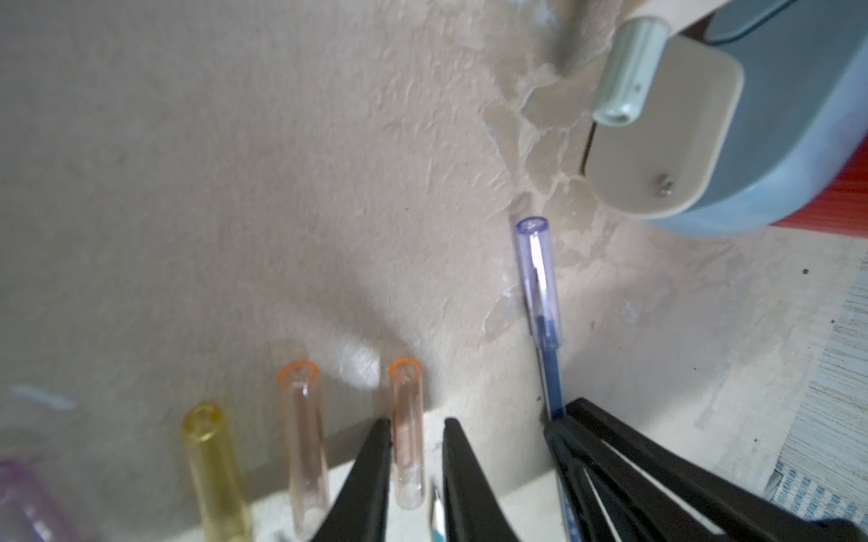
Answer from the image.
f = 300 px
Question: need to line the fingers up with the blue pen at 535,249, which way, left or right?
Answer: right

Question: If we only count the gripper's forward direction, how far is the blue pen at 535,249 from the fingertips?
Answer: roughly 3.1 centimetres

